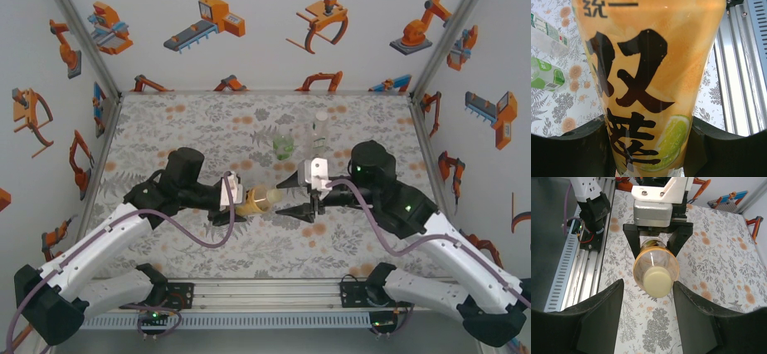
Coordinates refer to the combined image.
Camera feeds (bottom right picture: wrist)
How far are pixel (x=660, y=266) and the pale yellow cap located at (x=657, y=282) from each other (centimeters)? That's roughly 2.0 centimeters.
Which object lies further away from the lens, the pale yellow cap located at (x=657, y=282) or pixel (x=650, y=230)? That's pixel (x=650, y=230).
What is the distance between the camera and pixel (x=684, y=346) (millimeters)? Close to 103 millimeters.
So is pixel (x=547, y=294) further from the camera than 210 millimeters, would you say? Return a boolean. True
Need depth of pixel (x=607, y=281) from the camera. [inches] It's 18.6 inches away.
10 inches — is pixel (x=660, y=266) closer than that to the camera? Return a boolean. True
